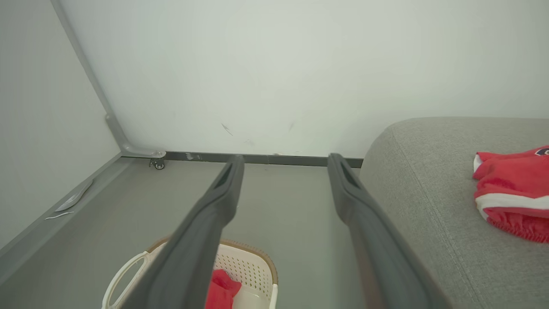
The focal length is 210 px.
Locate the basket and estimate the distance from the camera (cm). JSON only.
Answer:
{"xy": [251, 268], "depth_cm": 45.8}

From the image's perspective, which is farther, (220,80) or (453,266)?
(220,80)

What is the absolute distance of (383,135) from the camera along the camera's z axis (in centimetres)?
45.8

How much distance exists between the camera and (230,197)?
8.5cm

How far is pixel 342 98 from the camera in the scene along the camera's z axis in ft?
2.238

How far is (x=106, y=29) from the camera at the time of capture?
0.674 meters

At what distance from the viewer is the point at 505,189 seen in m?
0.203

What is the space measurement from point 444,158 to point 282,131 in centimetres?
53.2

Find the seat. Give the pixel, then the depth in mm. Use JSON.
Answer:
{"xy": [429, 180], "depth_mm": 301}

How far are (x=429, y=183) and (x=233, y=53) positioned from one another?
0.610m

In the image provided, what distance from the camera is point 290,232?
626mm

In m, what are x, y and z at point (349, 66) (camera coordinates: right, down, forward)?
(0.214, -0.246, 0.624)

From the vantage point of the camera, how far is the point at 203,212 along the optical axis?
7.6 centimetres

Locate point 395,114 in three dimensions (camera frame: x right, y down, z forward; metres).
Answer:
(0.385, -0.116, 0.685)

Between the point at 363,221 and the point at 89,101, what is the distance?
1020mm

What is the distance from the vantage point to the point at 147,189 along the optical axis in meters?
0.817

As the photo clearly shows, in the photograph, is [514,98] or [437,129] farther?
[514,98]

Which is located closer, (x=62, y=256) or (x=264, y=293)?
(x=264, y=293)

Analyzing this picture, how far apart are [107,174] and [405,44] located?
1.155 m
